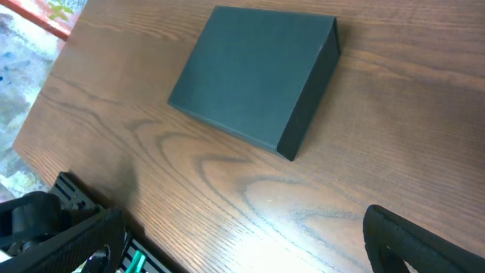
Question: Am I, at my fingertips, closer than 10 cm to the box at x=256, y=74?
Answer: no

